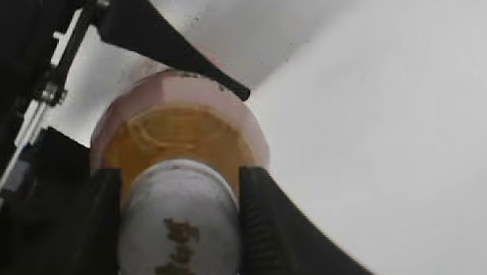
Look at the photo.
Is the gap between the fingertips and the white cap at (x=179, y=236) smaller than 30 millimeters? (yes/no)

yes

